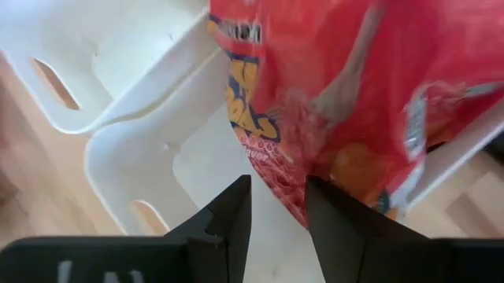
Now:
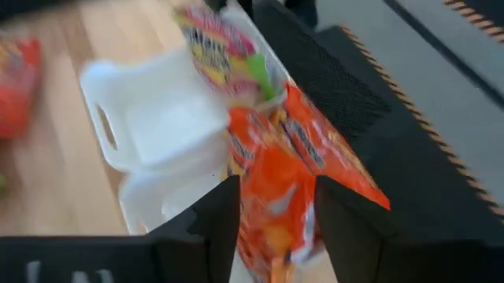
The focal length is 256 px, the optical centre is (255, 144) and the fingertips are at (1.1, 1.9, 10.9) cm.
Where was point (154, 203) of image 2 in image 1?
[159, 164]
